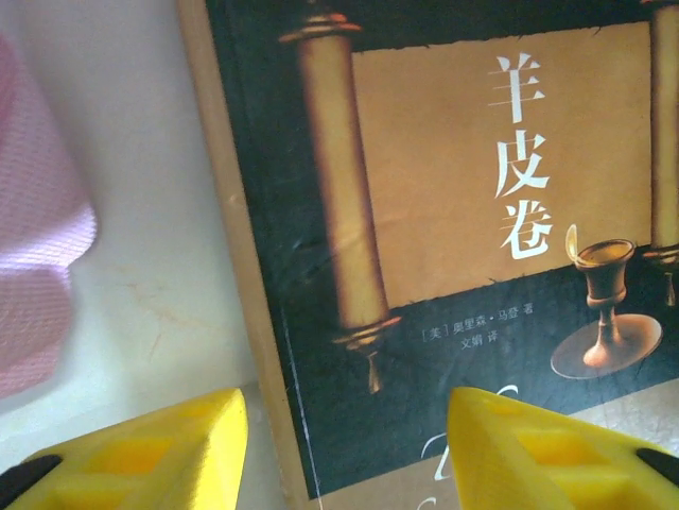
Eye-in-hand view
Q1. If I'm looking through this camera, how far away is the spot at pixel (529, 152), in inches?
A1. Around 4.0 in.

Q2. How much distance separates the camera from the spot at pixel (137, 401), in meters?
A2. Approximately 0.101 m.

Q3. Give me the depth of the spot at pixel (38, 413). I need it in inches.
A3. It's about 3.7 in away.

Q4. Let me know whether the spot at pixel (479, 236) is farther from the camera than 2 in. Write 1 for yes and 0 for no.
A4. 1

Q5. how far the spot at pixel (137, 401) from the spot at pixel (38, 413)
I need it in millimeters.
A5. I'd say 21 mm.

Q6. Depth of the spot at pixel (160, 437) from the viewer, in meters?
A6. Roughly 0.071 m from the viewpoint.

